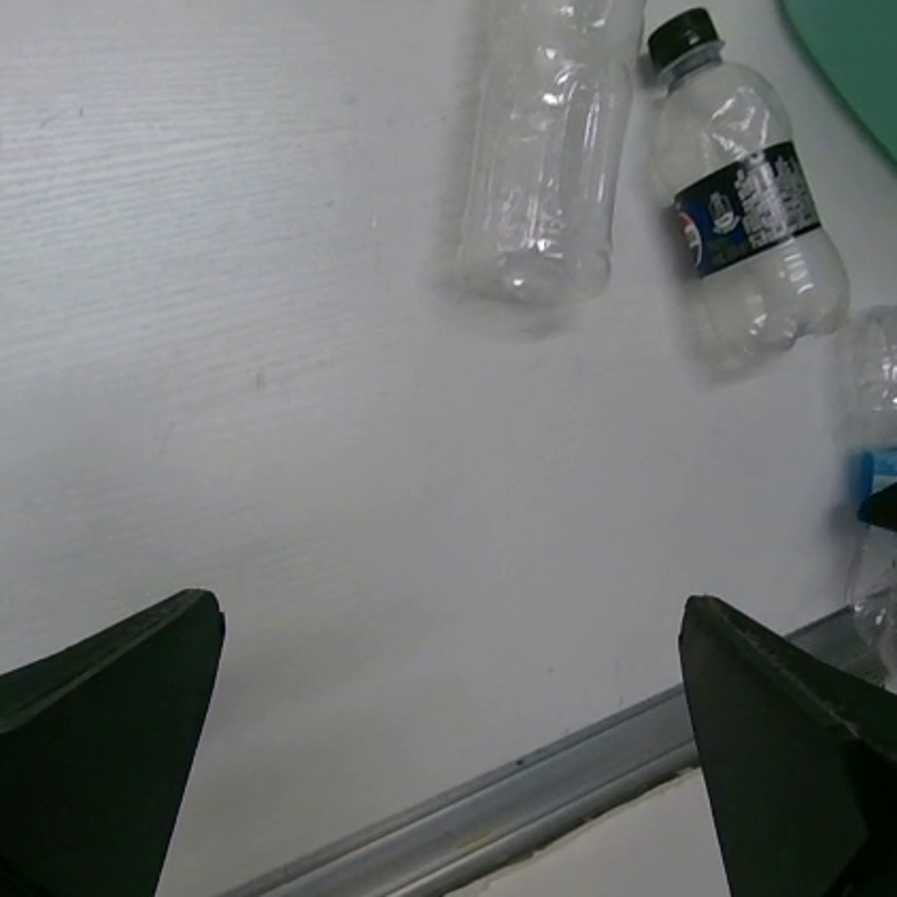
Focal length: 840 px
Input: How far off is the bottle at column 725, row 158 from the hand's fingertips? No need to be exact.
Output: 30 cm.
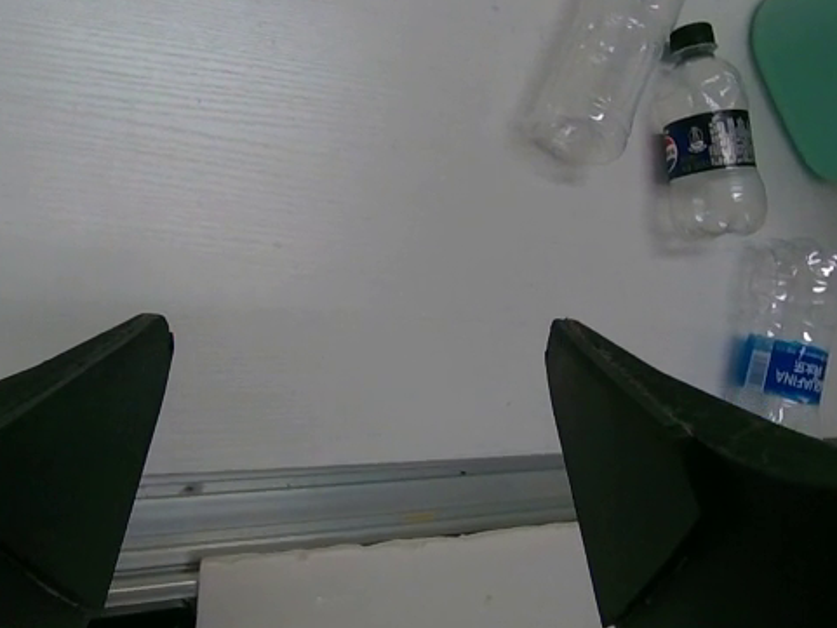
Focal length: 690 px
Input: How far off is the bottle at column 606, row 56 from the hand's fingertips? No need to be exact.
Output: 35 cm.
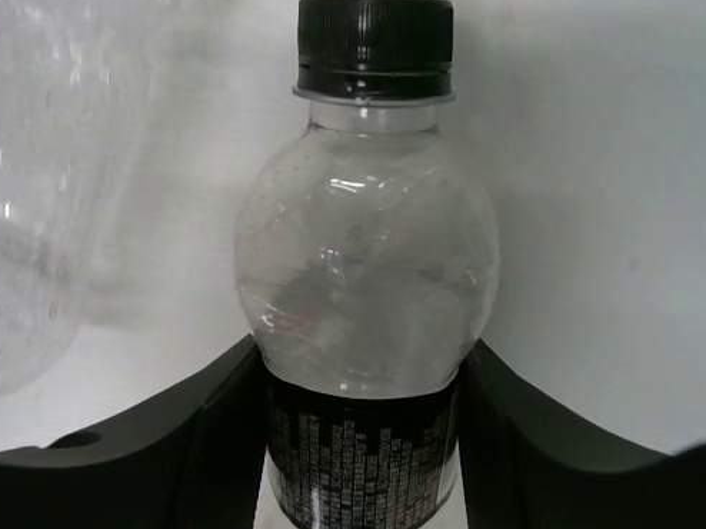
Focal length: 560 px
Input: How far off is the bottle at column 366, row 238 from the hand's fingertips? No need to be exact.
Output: 5 cm.
